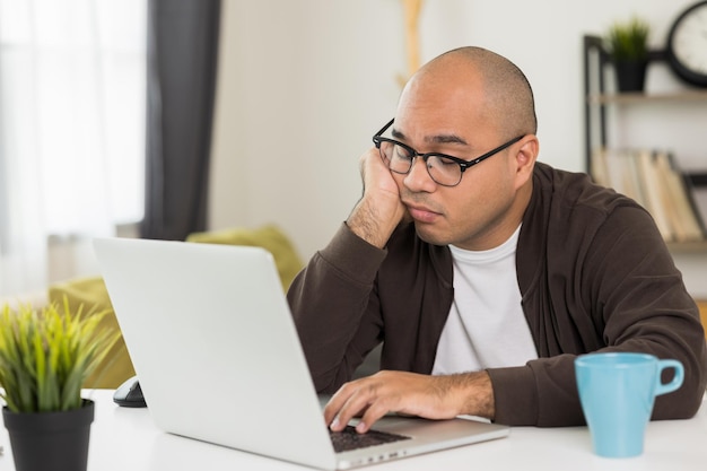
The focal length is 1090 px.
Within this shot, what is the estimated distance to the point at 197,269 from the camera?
3.94 ft

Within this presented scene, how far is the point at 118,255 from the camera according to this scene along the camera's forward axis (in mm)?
1307

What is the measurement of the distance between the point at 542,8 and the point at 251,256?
315 centimetres

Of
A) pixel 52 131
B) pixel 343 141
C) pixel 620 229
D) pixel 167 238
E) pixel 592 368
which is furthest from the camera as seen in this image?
pixel 343 141

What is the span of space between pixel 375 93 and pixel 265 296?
332 cm

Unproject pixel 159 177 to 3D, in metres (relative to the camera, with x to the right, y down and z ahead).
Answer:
(-0.66, -0.20, 3.72)

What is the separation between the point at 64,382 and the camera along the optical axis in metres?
1.12

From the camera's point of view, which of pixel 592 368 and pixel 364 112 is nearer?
pixel 592 368

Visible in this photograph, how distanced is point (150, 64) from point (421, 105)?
7.04ft

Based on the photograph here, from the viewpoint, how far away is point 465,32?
4.18m

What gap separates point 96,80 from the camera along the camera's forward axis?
3334 millimetres

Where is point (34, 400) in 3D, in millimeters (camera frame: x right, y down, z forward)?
(-329, 170, 1126)

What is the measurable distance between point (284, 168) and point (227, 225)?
37 cm

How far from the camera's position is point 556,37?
13.2 feet

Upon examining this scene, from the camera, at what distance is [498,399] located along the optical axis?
1385 millimetres

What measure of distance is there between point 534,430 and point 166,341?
472mm

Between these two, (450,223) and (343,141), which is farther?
(343,141)

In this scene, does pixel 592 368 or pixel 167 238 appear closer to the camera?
pixel 592 368

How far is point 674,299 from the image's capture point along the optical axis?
1536 millimetres

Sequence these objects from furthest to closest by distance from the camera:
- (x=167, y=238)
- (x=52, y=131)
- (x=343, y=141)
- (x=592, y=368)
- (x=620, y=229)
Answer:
(x=343, y=141) > (x=167, y=238) > (x=52, y=131) > (x=620, y=229) > (x=592, y=368)

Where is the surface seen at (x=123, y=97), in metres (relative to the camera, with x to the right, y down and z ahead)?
(-0.75, -0.45, 3.58)

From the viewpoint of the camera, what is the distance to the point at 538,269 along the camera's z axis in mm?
1765

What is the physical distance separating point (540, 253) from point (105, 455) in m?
0.80
